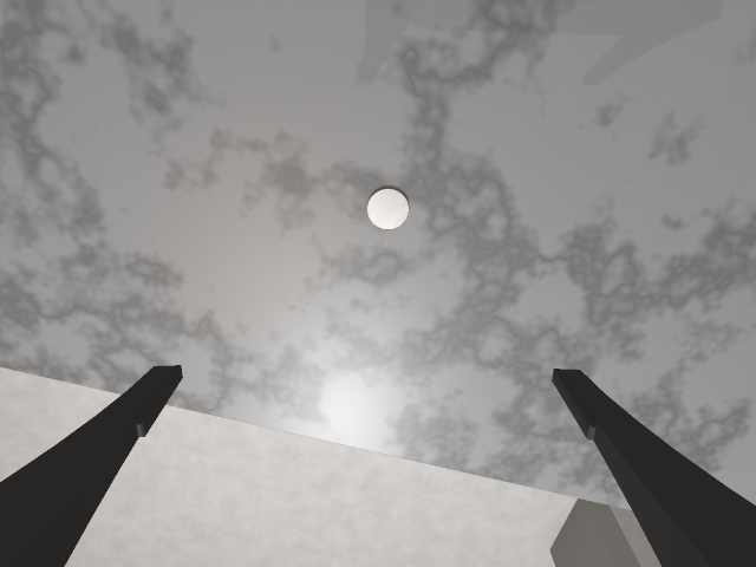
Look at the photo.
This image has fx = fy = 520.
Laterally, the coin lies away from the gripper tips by 1.1 cm to the right.
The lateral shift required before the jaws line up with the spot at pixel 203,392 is 11.8 cm to the left.
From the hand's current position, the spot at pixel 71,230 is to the left.
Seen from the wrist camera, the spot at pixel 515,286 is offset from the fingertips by 9.3 cm to the right.
